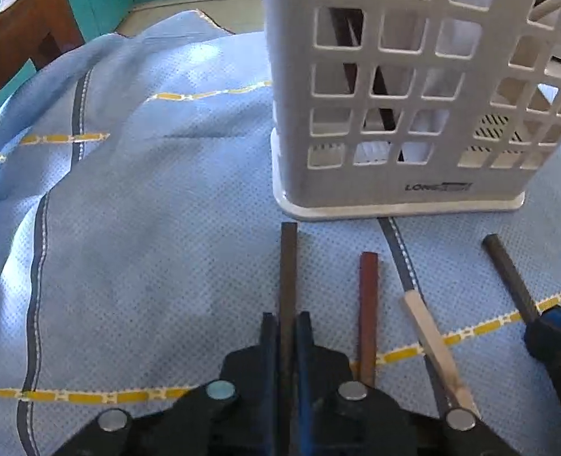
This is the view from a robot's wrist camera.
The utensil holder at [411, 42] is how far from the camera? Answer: 8.5cm
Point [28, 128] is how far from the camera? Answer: 16.7cm
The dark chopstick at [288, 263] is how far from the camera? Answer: 13.7cm
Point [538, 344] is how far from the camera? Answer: 10.7cm
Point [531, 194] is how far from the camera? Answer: 15.7cm
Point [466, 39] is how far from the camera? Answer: 7.9cm
